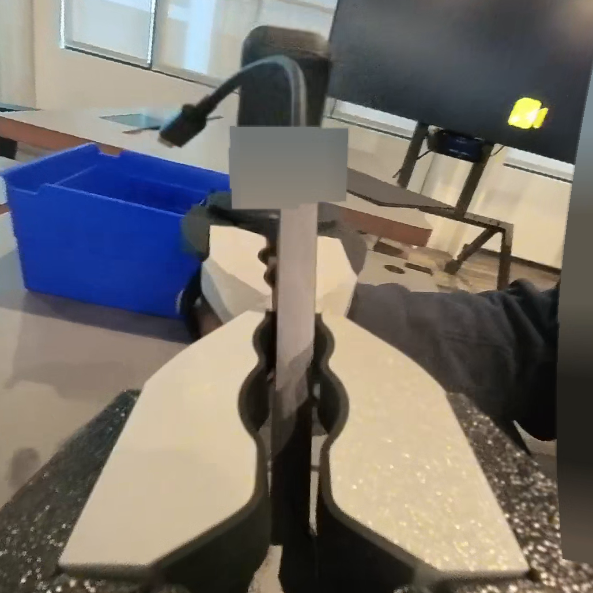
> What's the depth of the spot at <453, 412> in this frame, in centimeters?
8.8 cm.
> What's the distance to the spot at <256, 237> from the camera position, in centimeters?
22.6 cm.
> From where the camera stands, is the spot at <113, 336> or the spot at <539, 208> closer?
The spot at <113, 336>.
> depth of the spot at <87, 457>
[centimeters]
7.6 cm.
